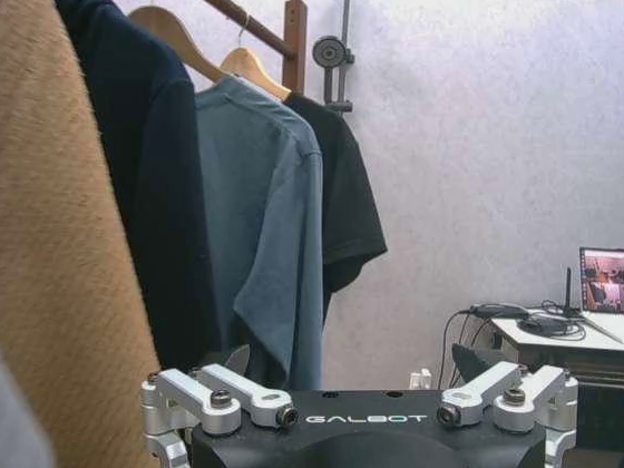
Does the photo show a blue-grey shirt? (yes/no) yes
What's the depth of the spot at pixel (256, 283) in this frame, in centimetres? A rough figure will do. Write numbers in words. fifty-four centimetres
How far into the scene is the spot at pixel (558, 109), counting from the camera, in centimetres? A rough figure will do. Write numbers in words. one hundred sixty-five centimetres
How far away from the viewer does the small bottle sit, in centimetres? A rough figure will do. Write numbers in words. not in frame
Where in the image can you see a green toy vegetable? not visible
